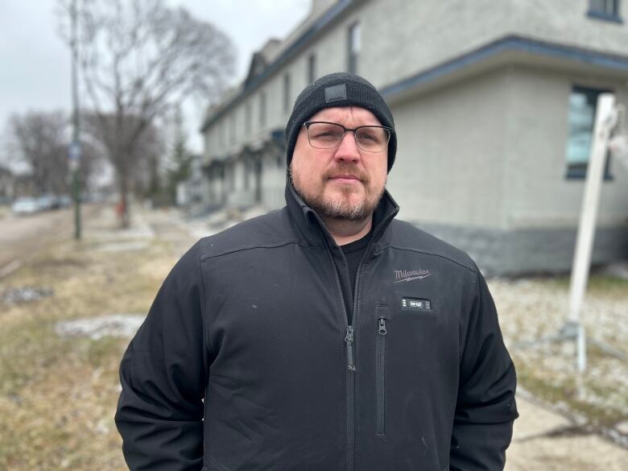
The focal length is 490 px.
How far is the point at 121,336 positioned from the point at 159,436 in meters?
4.78

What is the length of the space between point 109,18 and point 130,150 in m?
6.38

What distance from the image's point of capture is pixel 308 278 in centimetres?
164

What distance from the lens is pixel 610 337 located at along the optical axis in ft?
19.3

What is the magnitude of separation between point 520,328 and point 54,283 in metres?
8.29

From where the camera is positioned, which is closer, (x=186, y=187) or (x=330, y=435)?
(x=330, y=435)

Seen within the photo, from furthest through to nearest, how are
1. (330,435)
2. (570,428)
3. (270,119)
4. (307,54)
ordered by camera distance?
(270,119), (307,54), (570,428), (330,435)

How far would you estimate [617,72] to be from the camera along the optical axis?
961 centimetres

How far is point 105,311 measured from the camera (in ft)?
23.6

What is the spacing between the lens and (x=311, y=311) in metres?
1.58

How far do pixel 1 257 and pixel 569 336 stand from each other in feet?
47.1

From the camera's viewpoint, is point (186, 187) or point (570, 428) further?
point (186, 187)

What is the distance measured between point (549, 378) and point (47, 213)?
4877cm

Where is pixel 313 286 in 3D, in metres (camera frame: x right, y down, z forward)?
(0.00, 0.17, 1.62)

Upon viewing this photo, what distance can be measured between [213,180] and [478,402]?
118ft

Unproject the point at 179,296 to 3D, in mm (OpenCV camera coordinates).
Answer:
(-449, 205, 1637)

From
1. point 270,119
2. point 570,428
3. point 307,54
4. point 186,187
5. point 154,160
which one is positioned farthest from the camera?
point 154,160

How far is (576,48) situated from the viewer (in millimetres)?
8875

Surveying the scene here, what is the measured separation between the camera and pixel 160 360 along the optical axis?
5.42 feet

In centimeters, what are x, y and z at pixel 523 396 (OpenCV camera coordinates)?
(186, 143, 434)

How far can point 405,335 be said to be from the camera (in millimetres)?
1608

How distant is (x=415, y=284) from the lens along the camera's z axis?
5.58 ft

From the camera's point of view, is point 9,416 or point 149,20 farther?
point 149,20
